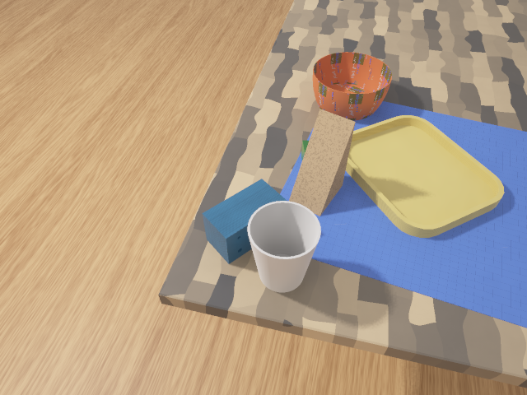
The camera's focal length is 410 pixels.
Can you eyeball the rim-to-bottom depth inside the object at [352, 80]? 2.6 inches
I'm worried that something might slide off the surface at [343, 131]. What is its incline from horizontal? 59°
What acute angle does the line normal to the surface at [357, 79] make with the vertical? 71°
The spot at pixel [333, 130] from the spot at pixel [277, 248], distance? 7.7 inches
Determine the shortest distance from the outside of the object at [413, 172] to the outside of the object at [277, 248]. 6.4 inches
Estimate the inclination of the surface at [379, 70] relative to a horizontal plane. 85°
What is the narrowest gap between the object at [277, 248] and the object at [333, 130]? 3.5 inches
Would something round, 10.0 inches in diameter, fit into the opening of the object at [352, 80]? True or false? false
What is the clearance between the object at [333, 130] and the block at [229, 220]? 1.5 inches
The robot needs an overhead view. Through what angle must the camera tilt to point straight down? 42°
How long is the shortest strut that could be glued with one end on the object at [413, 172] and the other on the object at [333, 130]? 1.0 inches
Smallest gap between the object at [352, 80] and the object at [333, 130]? 5.9 inches
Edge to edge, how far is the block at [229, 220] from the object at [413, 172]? 6.1 inches
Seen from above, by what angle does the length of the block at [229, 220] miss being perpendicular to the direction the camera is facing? 39°
